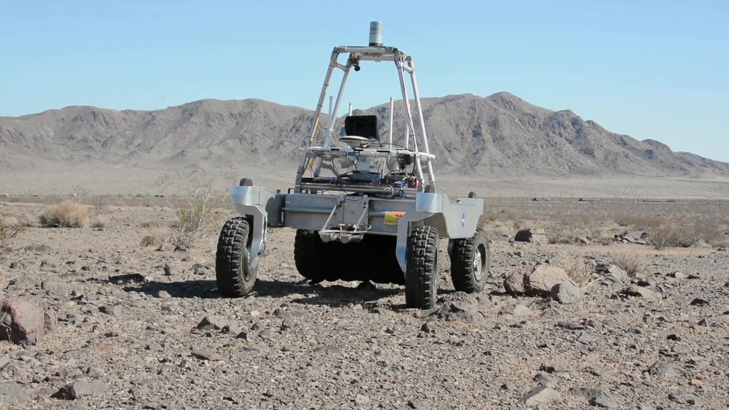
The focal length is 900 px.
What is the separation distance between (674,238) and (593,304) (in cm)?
1422

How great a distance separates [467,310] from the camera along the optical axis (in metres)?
9.59

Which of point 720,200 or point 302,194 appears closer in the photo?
point 302,194

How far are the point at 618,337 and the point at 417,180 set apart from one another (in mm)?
3326

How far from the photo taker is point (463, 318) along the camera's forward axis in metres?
9.43

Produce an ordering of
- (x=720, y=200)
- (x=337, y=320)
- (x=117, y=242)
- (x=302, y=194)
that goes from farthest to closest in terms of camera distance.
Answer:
(x=720, y=200)
(x=117, y=242)
(x=302, y=194)
(x=337, y=320)

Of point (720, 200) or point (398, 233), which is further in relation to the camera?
point (720, 200)

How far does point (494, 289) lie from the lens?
12.7 meters

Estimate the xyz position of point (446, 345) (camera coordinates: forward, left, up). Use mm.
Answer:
(8203, -751, -1287)

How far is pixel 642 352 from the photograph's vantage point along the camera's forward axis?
8.26 m

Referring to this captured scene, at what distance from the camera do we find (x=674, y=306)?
11.4 meters

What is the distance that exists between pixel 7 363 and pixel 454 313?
4565 mm

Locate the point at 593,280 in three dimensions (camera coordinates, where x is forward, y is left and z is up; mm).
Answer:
(13461, -3426, -1131)

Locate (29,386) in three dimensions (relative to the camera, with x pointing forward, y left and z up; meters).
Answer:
(6.28, 2.34, -1.27)

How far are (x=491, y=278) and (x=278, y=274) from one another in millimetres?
3328

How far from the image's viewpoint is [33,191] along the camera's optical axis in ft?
244

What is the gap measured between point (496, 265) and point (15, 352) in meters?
10.5

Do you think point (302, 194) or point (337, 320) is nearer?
point (337, 320)

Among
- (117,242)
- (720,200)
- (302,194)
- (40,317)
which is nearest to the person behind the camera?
(40,317)

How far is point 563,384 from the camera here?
694 centimetres

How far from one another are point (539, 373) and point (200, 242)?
45.4ft

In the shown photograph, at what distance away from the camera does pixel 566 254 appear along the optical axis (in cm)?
1869

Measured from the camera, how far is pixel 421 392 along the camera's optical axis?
6.55m
